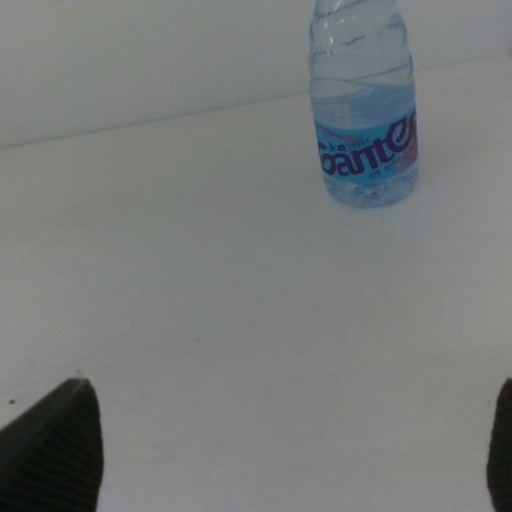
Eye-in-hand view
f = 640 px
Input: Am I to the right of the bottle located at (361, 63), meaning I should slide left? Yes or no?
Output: no
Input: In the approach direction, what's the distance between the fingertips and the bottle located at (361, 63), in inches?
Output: 11.3
